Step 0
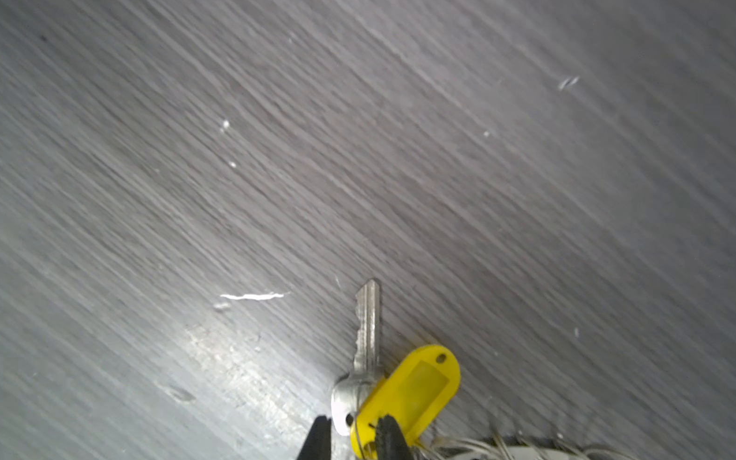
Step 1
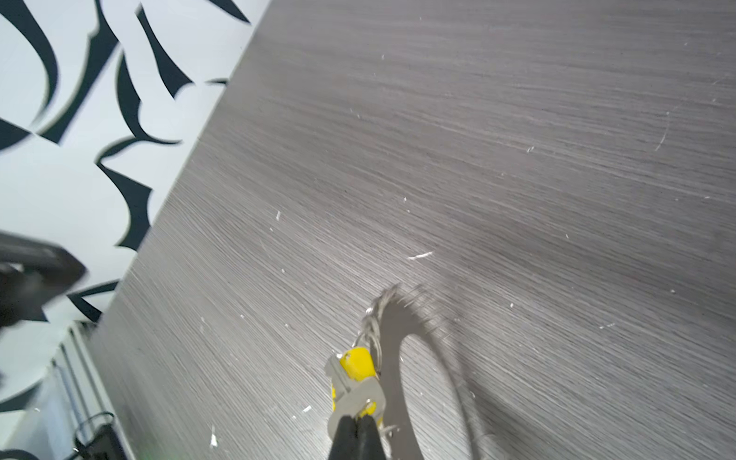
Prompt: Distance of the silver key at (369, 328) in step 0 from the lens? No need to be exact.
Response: 0.11 m

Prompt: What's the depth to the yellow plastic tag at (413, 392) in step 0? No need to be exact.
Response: 0.11 m

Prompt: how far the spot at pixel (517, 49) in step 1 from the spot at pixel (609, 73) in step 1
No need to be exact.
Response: 0.08 m

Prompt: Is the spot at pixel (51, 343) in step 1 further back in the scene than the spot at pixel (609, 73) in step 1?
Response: yep

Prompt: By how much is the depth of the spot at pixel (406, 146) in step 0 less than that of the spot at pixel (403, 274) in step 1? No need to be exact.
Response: 0.18 m

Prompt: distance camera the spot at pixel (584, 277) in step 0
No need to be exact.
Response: 0.11 m

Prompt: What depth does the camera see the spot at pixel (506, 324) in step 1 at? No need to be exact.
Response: 0.24 m

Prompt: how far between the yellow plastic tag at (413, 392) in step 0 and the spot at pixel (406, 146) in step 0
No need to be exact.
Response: 0.08 m

